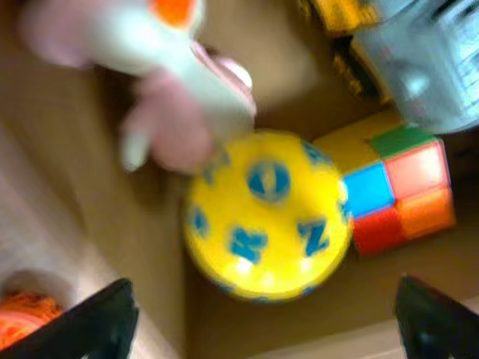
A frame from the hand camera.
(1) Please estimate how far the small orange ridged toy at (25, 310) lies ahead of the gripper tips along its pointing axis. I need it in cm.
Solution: 9.4 cm
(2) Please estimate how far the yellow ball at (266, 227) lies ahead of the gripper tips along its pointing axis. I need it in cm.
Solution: 4.3 cm
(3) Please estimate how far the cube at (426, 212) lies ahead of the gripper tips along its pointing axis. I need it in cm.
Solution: 6.3 cm
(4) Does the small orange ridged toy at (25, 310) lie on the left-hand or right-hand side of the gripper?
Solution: Left
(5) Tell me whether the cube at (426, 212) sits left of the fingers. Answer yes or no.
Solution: No
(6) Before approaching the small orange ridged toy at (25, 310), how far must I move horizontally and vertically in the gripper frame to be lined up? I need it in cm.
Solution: Left: 17.4 cm and down: 11.3 cm
